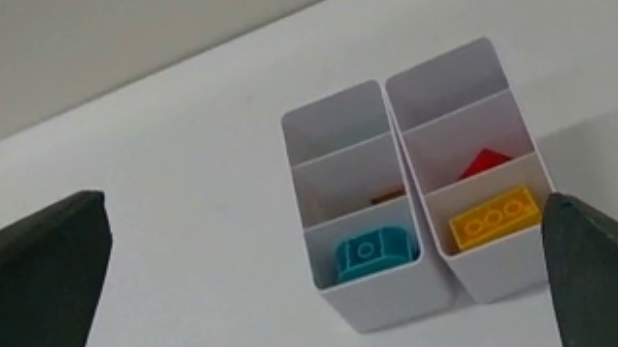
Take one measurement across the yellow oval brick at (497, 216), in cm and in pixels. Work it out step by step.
Actual size ≈ 6.5 cm
Endpoints: (454, 233), (536, 202)
Apparent size = √((536 - 454)² + (233 - 202)²) = 88 px
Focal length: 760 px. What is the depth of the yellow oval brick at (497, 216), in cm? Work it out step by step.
Distance = focal length · actual size / apparent size = 760 · 6.5 / 88 = 56.1 cm
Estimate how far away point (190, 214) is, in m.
0.834
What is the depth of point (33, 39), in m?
1.046
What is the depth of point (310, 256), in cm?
61.0
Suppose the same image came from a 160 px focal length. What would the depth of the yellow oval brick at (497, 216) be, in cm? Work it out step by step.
Distance = focal length · actual size / apparent size = 160 · 6.5 / 88 = 11.8 cm
